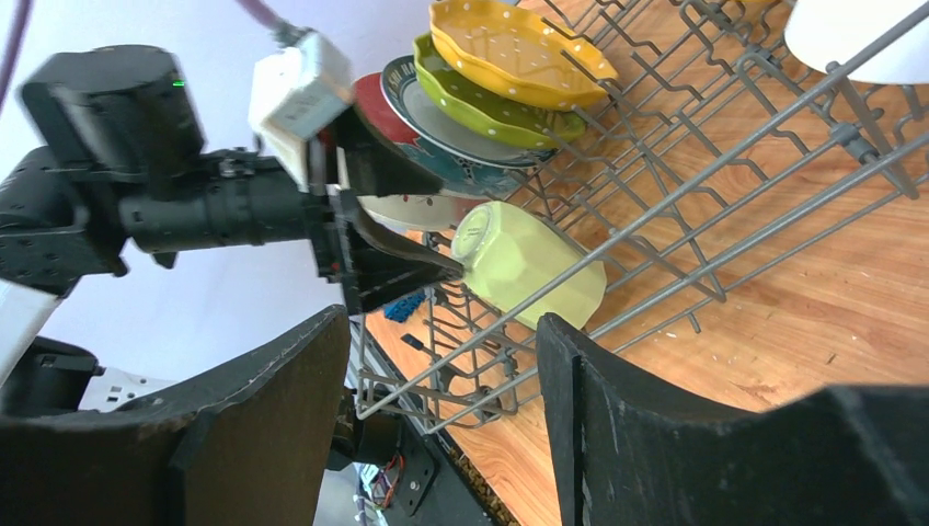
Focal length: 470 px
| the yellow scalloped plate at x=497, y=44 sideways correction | Right: 4.2 cm. |
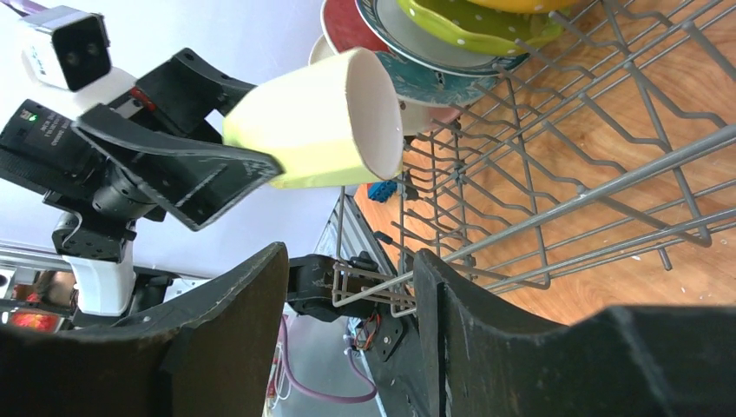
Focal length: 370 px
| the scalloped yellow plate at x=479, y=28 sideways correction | Right: 10.5 cm. |
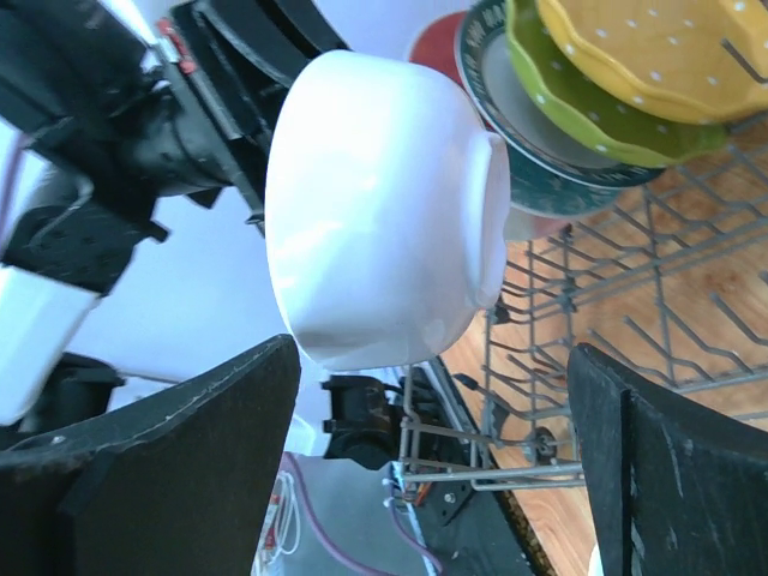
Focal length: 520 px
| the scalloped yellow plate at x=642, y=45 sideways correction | Right: 13.3 cm. |
